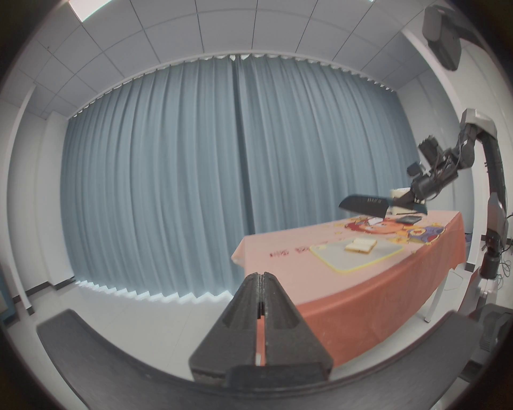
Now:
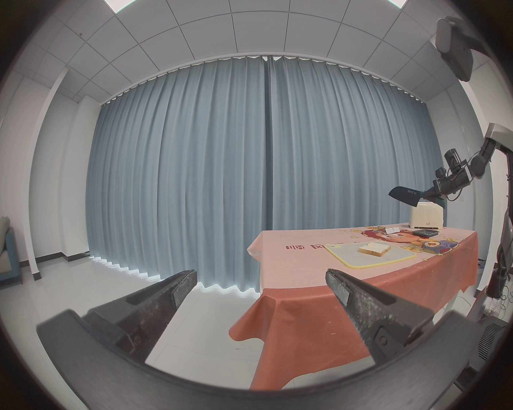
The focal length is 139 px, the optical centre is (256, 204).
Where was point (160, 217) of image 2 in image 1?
[138, 233]
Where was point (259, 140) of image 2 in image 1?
[232, 141]
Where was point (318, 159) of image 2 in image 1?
[293, 155]
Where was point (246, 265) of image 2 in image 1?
[234, 270]
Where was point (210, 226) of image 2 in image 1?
[191, 236]
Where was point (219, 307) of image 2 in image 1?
[214, 317]
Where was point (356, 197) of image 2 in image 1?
[335, 189]
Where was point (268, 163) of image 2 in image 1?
[243, 165]
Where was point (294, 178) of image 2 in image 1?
[271, 177]
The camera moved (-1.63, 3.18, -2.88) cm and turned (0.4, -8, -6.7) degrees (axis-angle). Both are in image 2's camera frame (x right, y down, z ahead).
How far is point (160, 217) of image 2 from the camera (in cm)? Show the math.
Match in image 1: (138, 233)
Lens distortion: too large to triangulate
Estimated depth ≈ 135.2 cm
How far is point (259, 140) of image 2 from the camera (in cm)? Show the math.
Match in image 1: (232, 141)
Lens distortion: small
Without the rotation = (232, 141) rotated by (-0.4, 8, 6.7) degrees = (259, 142)
Parallax in y = 142 - 140 = 2 px, too small to triangulate
Estimated depth ≈ 128.1 cm
